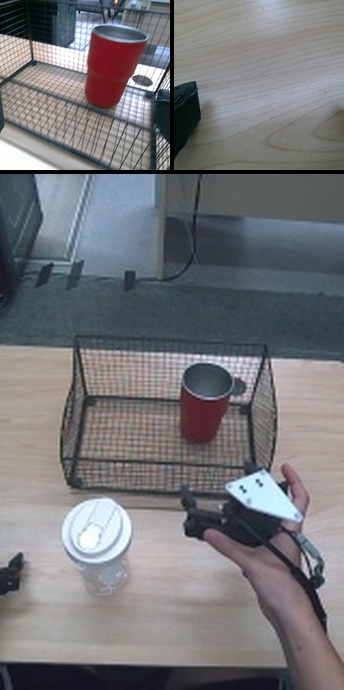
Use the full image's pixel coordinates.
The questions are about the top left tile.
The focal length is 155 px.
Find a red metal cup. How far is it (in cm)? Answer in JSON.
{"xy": [113, 64], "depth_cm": 22.6}
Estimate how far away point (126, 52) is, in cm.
21.3
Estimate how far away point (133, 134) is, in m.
0.253
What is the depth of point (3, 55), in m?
0.484
